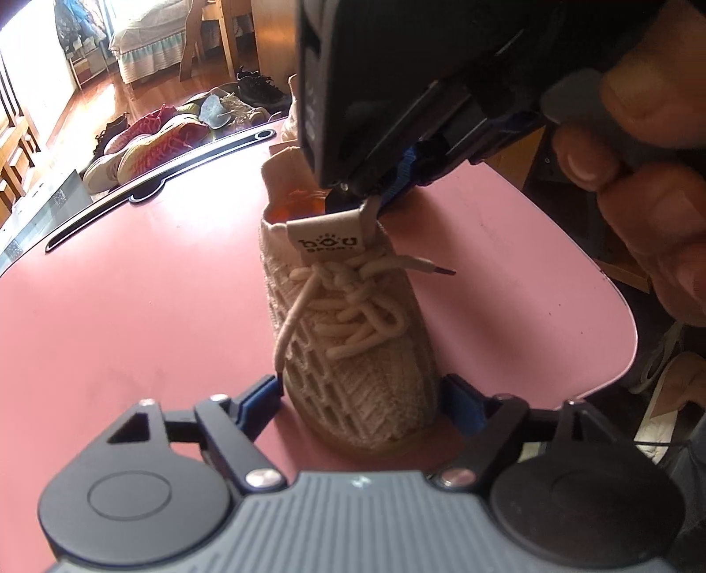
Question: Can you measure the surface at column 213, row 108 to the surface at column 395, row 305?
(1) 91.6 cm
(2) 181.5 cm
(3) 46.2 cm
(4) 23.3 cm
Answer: 1

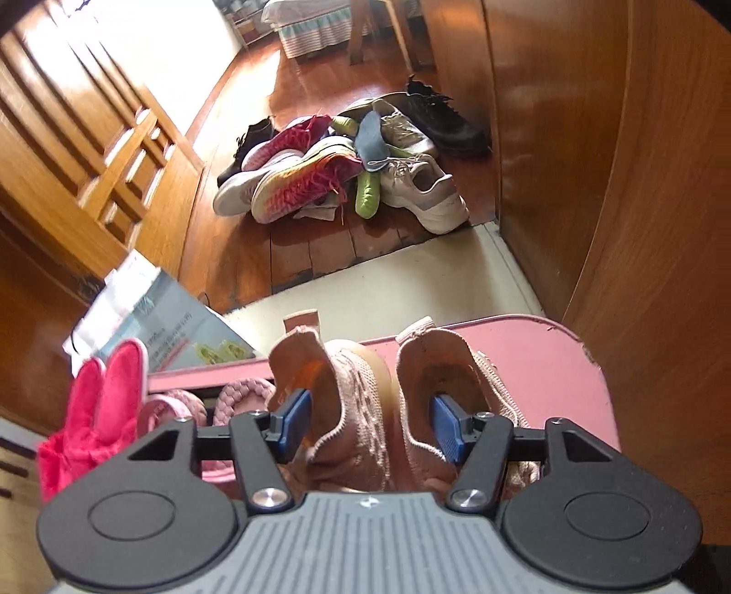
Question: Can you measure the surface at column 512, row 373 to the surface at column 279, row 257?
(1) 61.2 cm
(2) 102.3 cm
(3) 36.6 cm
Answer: 1

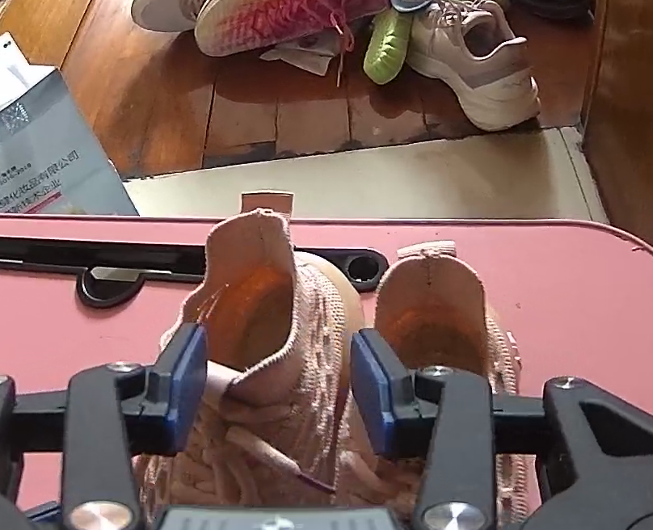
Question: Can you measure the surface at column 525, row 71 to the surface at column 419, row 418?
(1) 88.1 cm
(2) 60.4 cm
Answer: 2

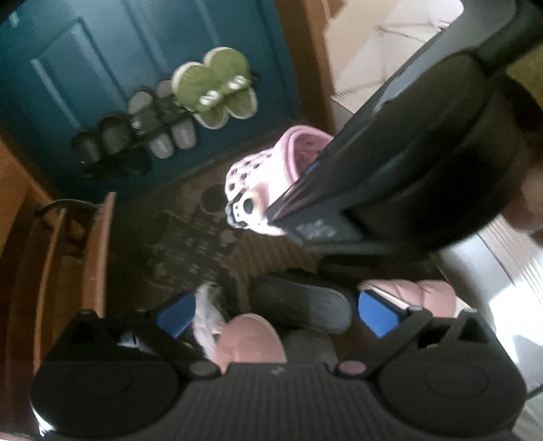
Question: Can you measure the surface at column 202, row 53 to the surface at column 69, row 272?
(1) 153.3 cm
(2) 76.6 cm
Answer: 2

